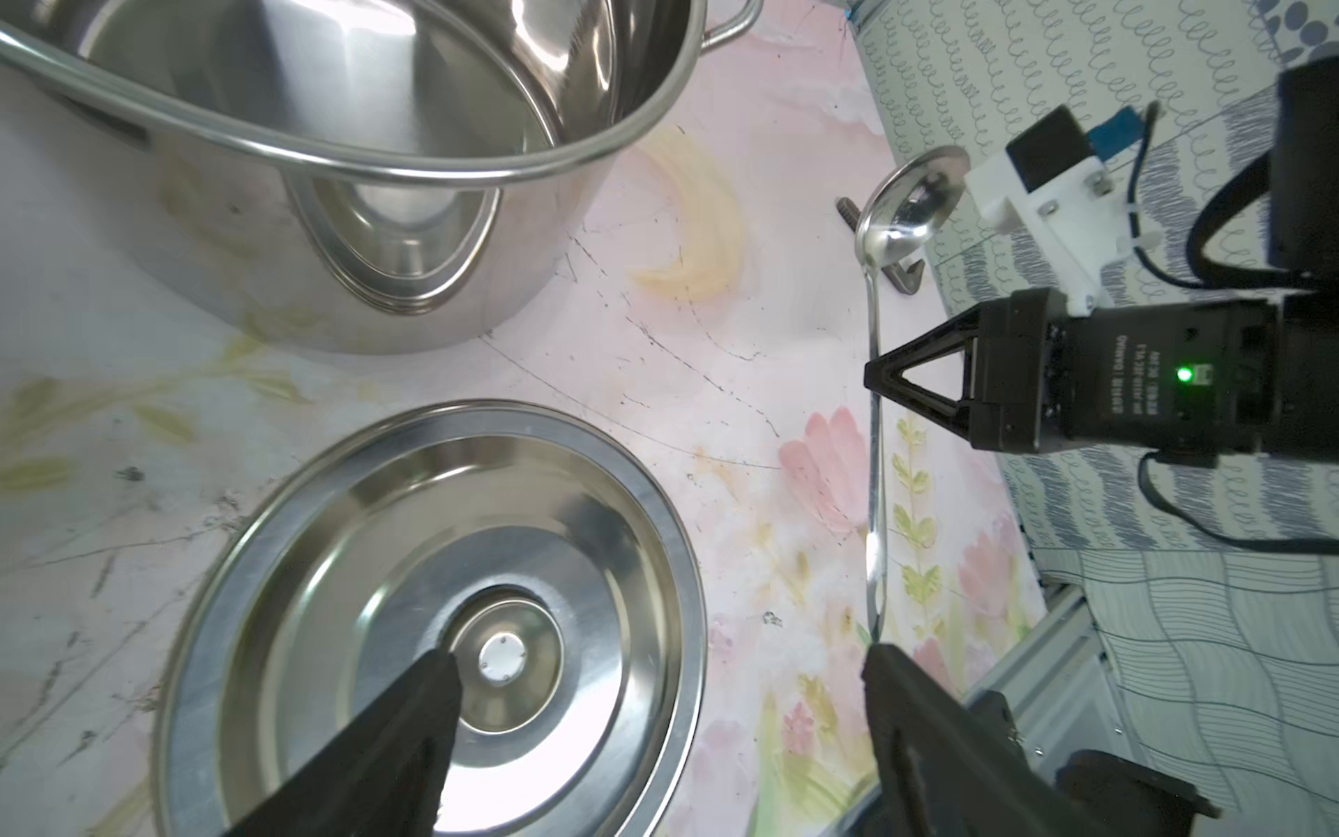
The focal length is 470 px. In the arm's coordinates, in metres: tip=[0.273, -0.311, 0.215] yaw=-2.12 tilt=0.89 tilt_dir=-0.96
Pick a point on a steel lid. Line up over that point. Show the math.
Steel lid: at (476, 527)
Spot straight below the gripper: (507, 615)
Gap right in the image ≈ -0.020 m
Gap up in the image ≈ 0.042 m
Image right, in the arm's axes = (cos(yaw), sin(yaw)) = (cos(-2.12), sin(-2.12)) = (-0.522, -0.853)
Image up, in the arm's axes = (-sin(yaw), cos(yaw)) = (0.853, -0.522)
Move = gap right × image right + gap up × image up = -0.020 × (-0.522, -0.853) + 0.042 × (0.853, -0.522) = (0.046, -0.005) m
Goal = tip + move = (0.273, -0.311) + (0.046, -0.005) = (0.319, -0.316) m
Length of the move = √(0.046² + (-0.005)²) = 0.046 m
Lined up already (within 0.02 m)? 0.046 ≥ 0.02, so no
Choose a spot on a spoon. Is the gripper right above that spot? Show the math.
Spoon: at (909, 207)
Spot straight below the gripper: (507, 615)
Gap right in the image ≈ 0.188 m
Gap up in the image ≈ 0.214 m
Image right, in the arm's axes = (cos(yaw), sin(yaw)) = (cos(-2.12), sin(-2.12)) = (-0.522, -0.853)
Image up, in the arm's axes = (-sin(yaw), cos(yaw)) = (0.853, -0.522)
Move = gap right × image right + gap up × image up = 0.188 × (-0.522, -0.853) + 0.214 × (0.853, -0.522) = (0.084, -0.272) m
Goal = tip + move = (0.273, -0.311) + (0.084, -0.272) = (0.357, -0.583) m
Length of the move = √(0.084² + (-0.272)²) = 0.285 m
Lined up (within 0.02 m)? 0.285 ≥ 0.02, so no
